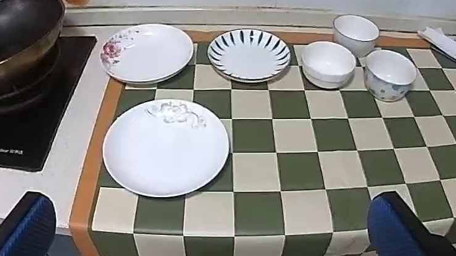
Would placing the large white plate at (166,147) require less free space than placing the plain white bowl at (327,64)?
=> No
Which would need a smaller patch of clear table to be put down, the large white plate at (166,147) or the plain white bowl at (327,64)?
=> The plain white bowl
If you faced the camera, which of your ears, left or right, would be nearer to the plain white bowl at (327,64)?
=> Left
